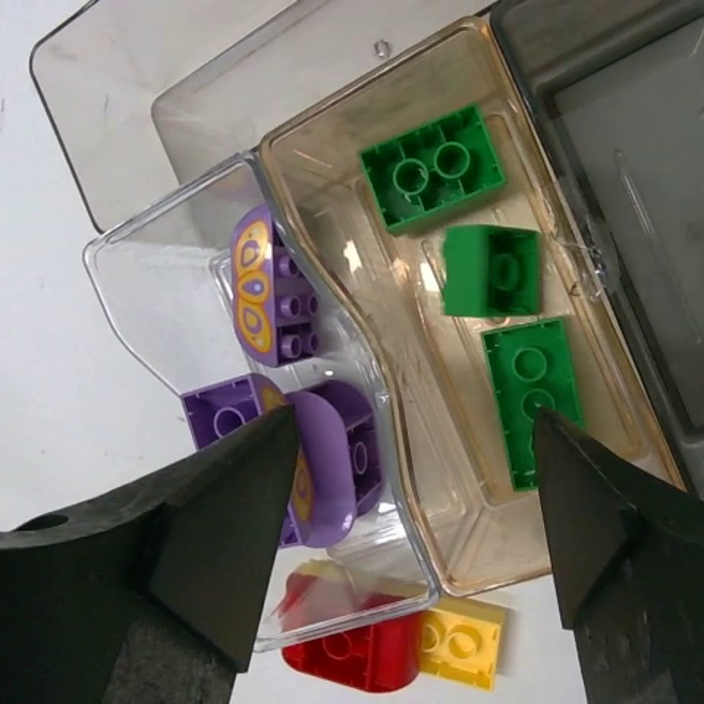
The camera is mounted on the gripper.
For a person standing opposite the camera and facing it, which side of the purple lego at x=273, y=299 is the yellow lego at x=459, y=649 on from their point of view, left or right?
Left.

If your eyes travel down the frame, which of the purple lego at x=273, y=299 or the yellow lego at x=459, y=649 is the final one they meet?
The yellow lego.

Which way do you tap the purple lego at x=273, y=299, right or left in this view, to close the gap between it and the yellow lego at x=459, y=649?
Right.

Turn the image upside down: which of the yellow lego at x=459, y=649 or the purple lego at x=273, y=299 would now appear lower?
The purple lego.

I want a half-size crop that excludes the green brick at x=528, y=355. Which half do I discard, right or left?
Right.

